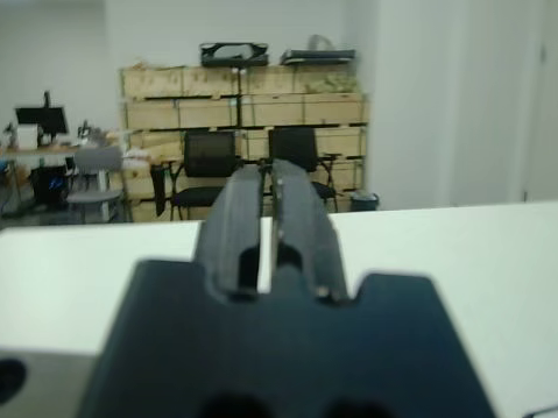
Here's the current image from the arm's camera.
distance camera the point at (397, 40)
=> Around 250.0 centimeters.
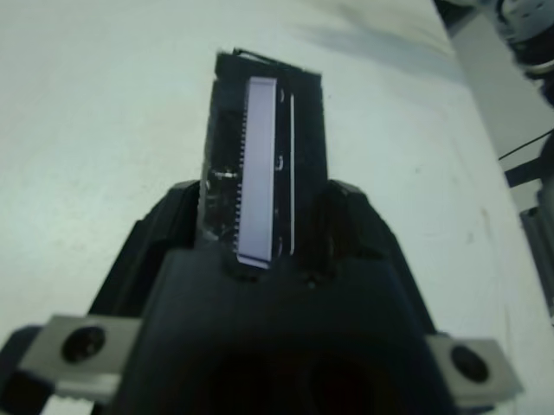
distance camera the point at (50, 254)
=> Around 11.1 centimeters.
